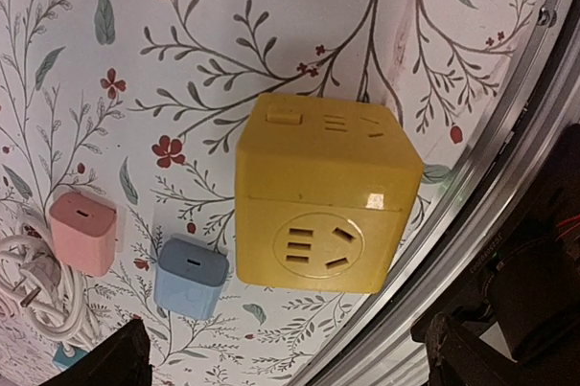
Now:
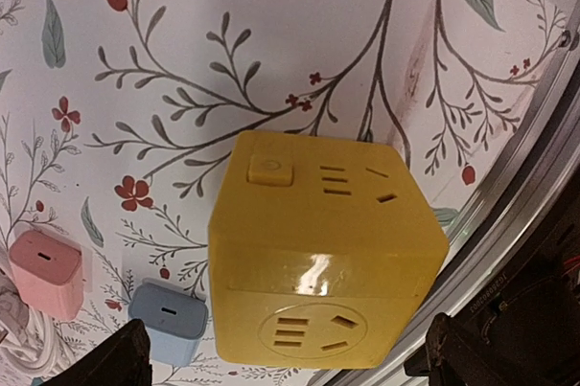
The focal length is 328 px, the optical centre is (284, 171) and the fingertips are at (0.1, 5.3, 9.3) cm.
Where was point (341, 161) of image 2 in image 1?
[341, 112]
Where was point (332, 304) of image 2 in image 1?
[332, 214]
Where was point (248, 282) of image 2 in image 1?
[265, 190]
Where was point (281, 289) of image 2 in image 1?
[290, 198]
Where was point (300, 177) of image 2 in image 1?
[307, 120]
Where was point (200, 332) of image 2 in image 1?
[221, 281]
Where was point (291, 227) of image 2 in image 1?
[298, 146]
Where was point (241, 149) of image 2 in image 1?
[260, 104]
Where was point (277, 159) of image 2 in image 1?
[290, 108]
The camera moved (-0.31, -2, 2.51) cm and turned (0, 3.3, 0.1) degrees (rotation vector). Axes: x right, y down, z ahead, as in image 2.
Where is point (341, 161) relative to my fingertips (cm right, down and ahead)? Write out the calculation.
Match in image 1: (341, 112)
Lens distortion: small
Without the rotation = (341, 112) rotated by (0, -3.3, -0.1) degrees = (322, 112)
Shift in y = 112 - 161 = -49 px
Pixels from centre = 112 - 171 = -59 px
Depth = (focal length * move down - pixels from centre * move ahead) / shift = (328 * (-2) - (-59) * 2.51) / (-49) = (-656 - (-148.09)) / (-49) = -507.91 / (-49) = 10.4 cm
Right of the camera = (x - centre x) * depth / focal length = (341 - 284) * 10.4 / 328 = 1.8 cm
Down from the camera = (y - centre y) * depth / focal length = (161 - 171) * 10.4 / 328 = -0.3 cm
Offset = (right, down, depth) - fingertips = (1.8, -0.3, 10.4) - (0.1, 5.3, 9.3) = (1.7, -5.6, 1.1) cm
Would closing now pinch that exact spot? no
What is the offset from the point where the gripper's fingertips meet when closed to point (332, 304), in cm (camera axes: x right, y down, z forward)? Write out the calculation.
Match in image 1: (332, 214)
Lens distortion: too large to triangulate
Depth by eye ≈ 7.8 cm
Right of the camera ≈ 1.2 cm
Down from the camera ≈ 3.3 cm
Offset = (right, down, depth) - fingertips = (1.2, 3.3, 7.8) - (0.1, 5.3, 9.3) = (1.1, -2.0, -1.5) cm
Would closing now pinch that exact spot? no
